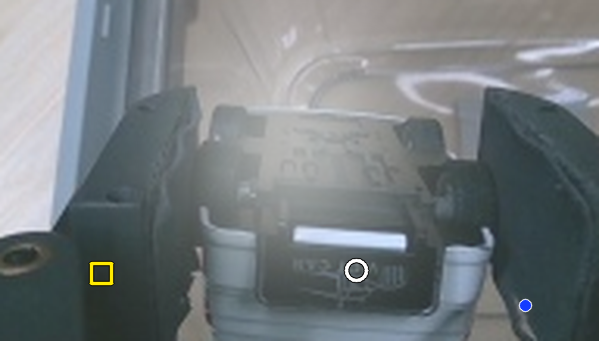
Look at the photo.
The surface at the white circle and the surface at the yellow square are 3.3 cm apart.
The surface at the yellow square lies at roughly 7.8 cm from the camera.
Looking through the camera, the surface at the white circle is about 9.1 cm away.
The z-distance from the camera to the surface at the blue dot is 9.1 cm.
